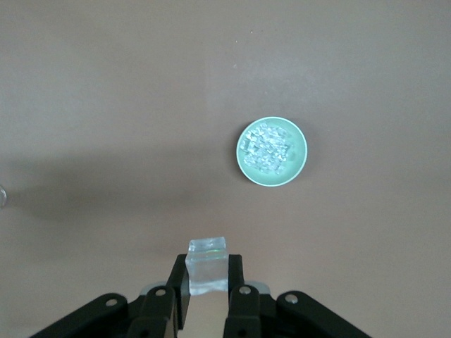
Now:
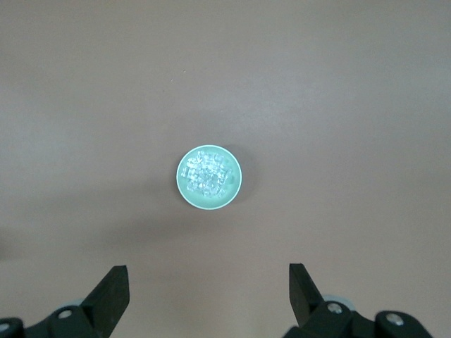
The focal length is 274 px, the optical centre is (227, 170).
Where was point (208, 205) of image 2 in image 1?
[265, 182]
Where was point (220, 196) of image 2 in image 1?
[279, 173]
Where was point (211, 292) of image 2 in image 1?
[255, 269]
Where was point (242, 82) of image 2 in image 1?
[315, 49]
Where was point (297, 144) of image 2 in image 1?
[366, 123]
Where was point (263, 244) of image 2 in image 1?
[315, 226]
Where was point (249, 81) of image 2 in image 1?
[322, 48]
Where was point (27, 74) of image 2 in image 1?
[80, 25]
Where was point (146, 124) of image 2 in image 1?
[205, 89]
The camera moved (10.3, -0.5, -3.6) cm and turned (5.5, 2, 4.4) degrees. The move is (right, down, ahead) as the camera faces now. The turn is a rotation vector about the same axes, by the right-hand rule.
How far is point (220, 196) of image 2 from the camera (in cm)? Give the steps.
Match in image 1: (279, 173)
Lens distortion: small
Without the rotation = (279, 173) rotated by (-5.5, -2, -4.4) degrees = (270, 196)
Shift in x = 270 - 220 = 50 px
Pixels from centre = 270 - 227 = 43 px
Depth = (focal length × move right - pixels from centre × move ahead) / shift = (274 × 10.3 - 43 × (-3.6)) / 50 = (2822.2 - (-154.8)) / 50 = 2977 / 50 = 59.5 cm
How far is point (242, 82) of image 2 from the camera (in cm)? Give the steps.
Match in image 1: (315, 49)
Lens distortion: small
Without the rotation = (315, 49) rotated by (-5.5, -2, -4.4) degrees = (293, 75)
Shift in x = 293 - 242 = 51 px
Pixels from centre = 293 - 227 = 66 px
Depth = (focal length × move right - pixels from centre × move ahead) / shift = (274 × 10.3 - 66 × (-3.6)) / 51 = (2822.2 - (-237.6)) / 51 = 3059.8 / 51 = 60.0 cm
